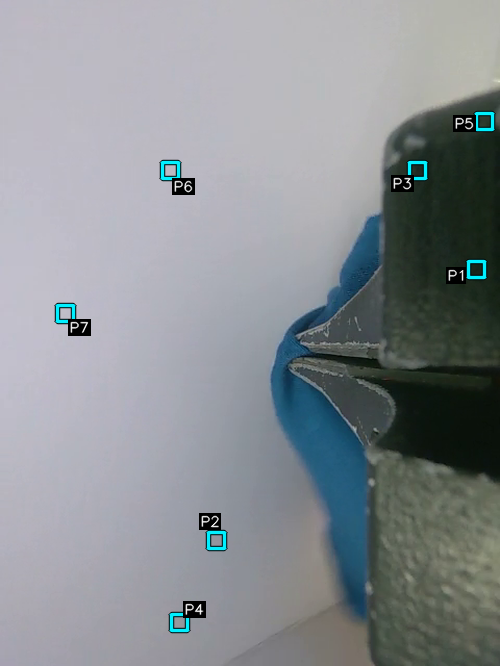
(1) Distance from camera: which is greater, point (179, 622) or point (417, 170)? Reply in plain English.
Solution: Measured from the camera, the farther of point (179, 622) and point (417, 170) is point (179, 622).
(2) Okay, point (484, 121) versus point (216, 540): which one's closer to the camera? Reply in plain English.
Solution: Depth-wise, of point (484, 121) and point (216, 540), the nearer is point (484, 121).
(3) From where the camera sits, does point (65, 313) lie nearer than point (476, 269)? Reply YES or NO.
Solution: NO
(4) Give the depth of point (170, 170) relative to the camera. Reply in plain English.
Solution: The z-distance from the camera to point (170, 170) is 24.5 centimetres.
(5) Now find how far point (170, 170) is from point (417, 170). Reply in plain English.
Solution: The distance of point (417, 170) from point (170, 170) is about 23.9 centimetres.
